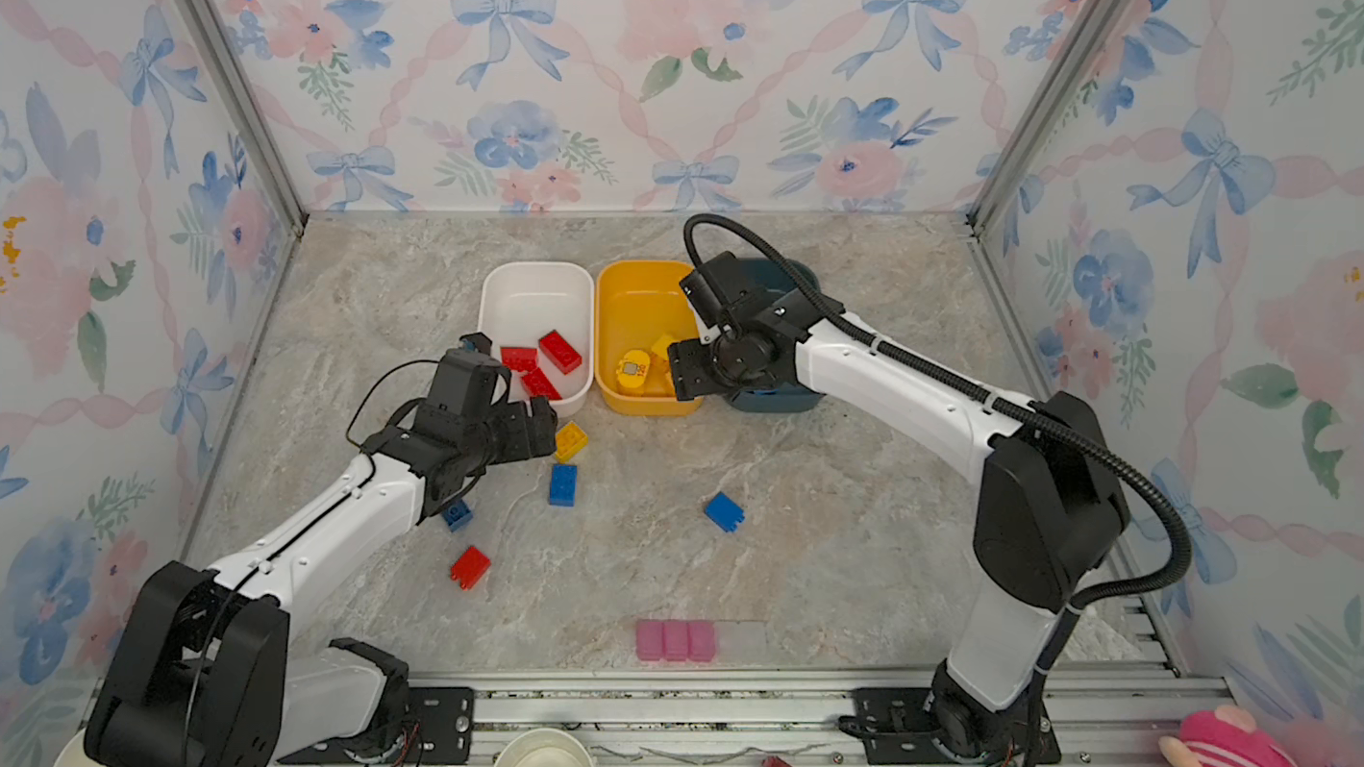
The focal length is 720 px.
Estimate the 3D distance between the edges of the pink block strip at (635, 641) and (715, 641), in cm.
9.1
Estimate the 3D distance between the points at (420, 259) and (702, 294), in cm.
60.0
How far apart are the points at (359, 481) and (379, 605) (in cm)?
34.9
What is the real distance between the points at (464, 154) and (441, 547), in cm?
61.2
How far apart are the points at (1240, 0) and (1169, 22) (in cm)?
8.5
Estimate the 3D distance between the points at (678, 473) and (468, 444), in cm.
34.2
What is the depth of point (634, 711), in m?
0.772
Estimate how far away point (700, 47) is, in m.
1.029
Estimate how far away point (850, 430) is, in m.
0.985
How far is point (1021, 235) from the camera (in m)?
1.189
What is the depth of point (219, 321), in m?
1.063
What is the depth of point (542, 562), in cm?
86.7
